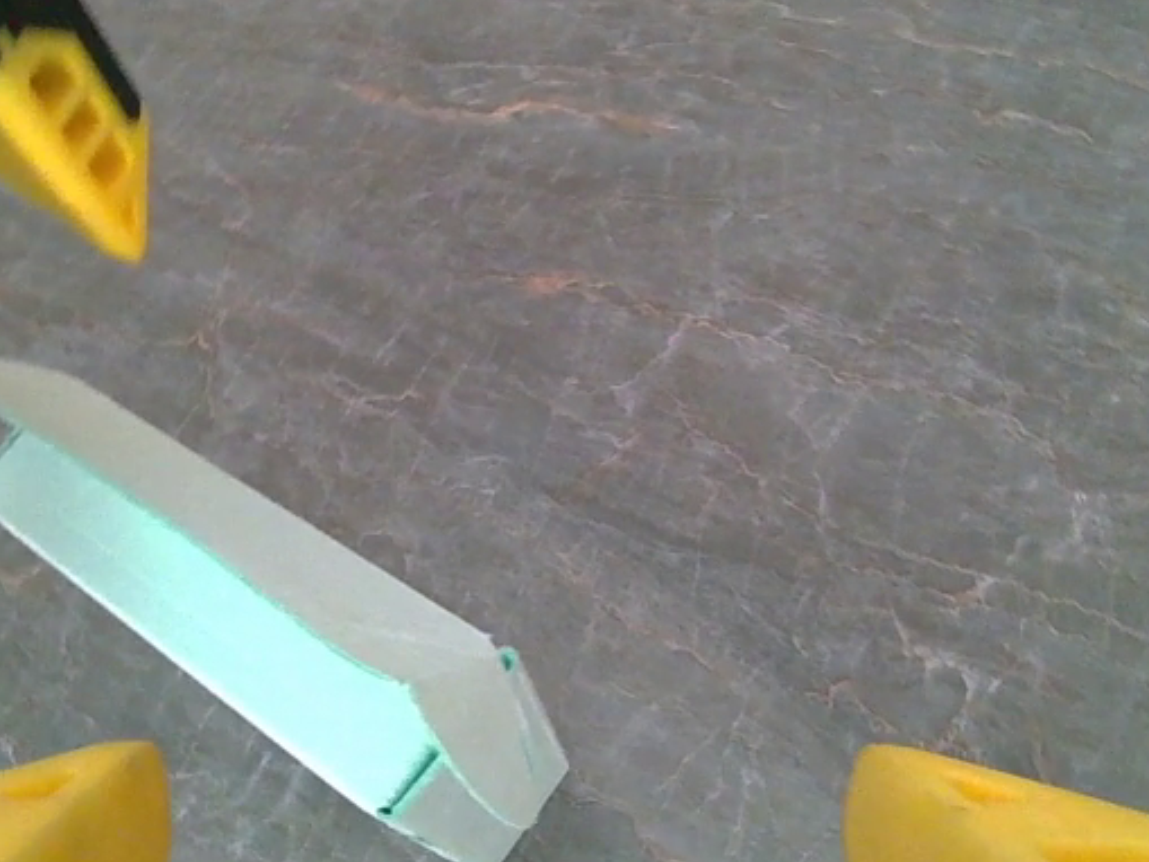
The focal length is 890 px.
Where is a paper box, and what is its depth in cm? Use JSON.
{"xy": [384, 641], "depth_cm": 16.6}
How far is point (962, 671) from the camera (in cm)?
26.1
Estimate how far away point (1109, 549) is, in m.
0.27
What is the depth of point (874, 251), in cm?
34.5
